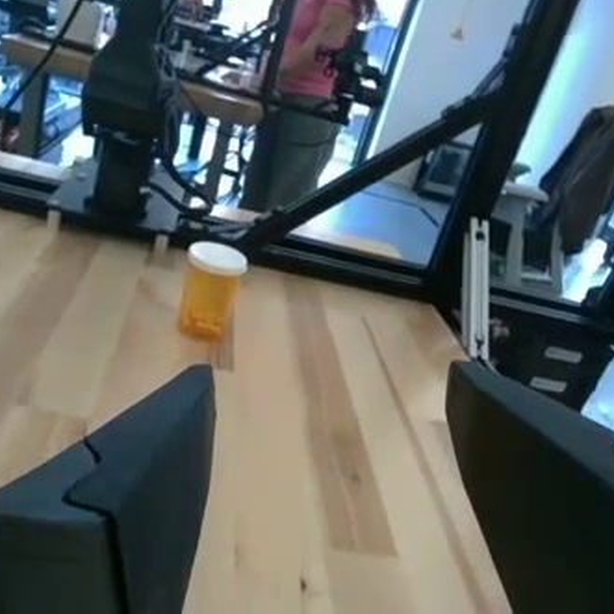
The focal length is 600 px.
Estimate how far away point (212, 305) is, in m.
0.461
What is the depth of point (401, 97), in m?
4.258
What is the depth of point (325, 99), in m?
2.010
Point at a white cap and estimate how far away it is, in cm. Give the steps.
Position in the image: (221, 260)
Opposite edges: (190, 252), (248, 267)
Size in the image = √((248 - 190)² + (267 - 252)²) = 60 px
Physical size ≈ 4.5 cm
Distance = focal length · physical size / size in the image = 600 · 4.5 / 60 = 45.0 cm
